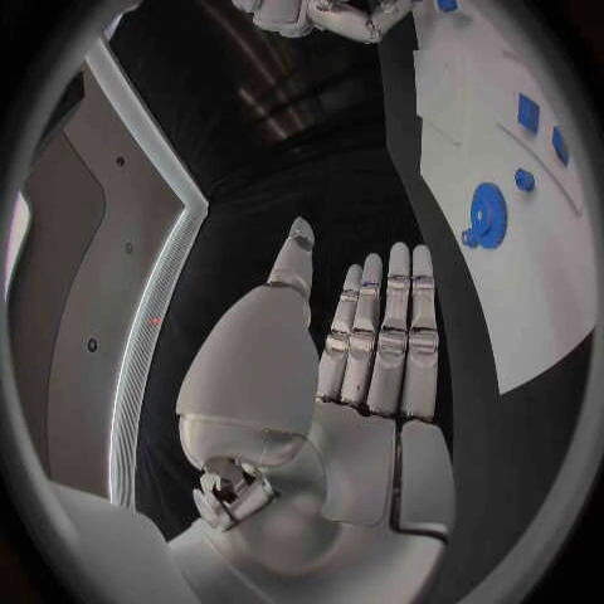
Q1. Depth comparison between the surface at (155, 310) and the surface at (292, 194): which is farther?
A1. the surface at (155, 310)

Q2. From the camera, how far is the surface at (422, 142)? Use millimetres.
A2. approx. 247 millimetres

Q3. I need to know which of the surface at (327, 272) and the surface at (198, 200) is farther from the camera.
A3. the surface at (198, 200)

Q4. the surface at (334, 266) or the surface at (228, 123) nearer to camera
A4. the surface at (334, 266)

